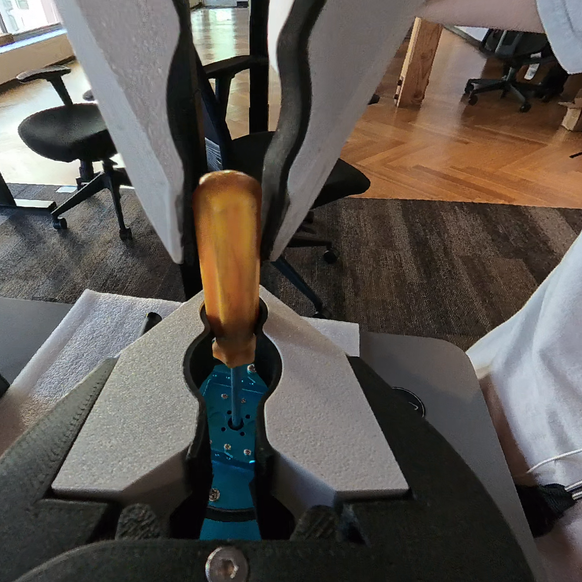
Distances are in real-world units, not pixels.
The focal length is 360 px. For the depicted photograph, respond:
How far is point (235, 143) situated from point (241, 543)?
4.642ft

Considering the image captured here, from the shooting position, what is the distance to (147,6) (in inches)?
2.50

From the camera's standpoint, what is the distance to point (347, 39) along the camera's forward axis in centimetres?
7.6

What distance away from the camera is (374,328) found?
1.331 m

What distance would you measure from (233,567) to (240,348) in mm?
72

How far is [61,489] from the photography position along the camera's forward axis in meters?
0.056

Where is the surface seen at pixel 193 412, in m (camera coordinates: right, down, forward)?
(-0.022, 0.027, 0.075)

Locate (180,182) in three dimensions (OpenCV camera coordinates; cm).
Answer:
(-2.5, -2.4, 7.9)

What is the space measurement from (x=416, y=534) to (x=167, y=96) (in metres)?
0.090

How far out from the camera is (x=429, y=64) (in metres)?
3.215

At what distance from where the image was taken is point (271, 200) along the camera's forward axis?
3.56 inches

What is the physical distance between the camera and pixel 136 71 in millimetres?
67

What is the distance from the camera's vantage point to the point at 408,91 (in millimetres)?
3314

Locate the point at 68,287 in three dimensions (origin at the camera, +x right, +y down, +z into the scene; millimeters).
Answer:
(-948, -13, 1380)

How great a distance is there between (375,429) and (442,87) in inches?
176.03

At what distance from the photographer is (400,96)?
3319mm

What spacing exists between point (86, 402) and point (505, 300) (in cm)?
164.4
